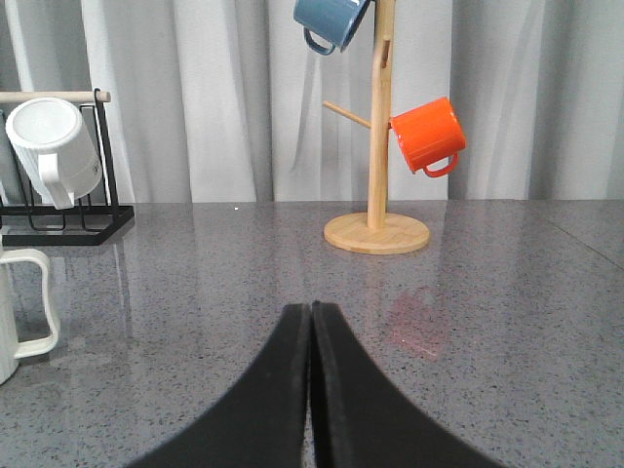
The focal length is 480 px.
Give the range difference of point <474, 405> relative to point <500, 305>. Approx. -12.6 cm.
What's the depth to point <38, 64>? Approx. 72.0 cm.
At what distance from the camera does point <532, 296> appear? Approx. 44.9 cm.
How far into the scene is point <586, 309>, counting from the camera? Approx. 42.6 cm.
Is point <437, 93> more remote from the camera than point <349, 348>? Yes.
